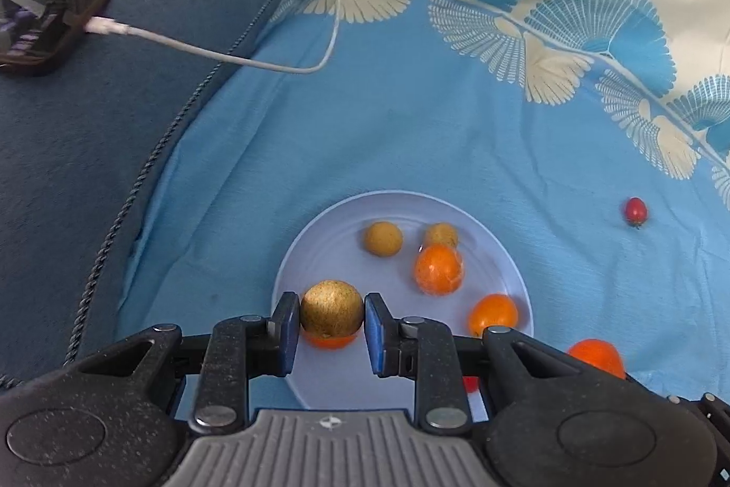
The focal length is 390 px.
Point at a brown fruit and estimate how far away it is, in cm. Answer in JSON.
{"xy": [384, 238], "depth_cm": 28.0}
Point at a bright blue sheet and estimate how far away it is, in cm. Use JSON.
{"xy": [401, 112], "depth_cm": 37.1}
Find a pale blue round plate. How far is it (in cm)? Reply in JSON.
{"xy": [325, 379], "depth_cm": 23.6}
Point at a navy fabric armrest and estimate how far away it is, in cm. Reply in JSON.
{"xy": [32, 167], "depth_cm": 15.0}
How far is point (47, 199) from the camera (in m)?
0.16
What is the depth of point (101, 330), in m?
0.21
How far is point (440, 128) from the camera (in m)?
0.37
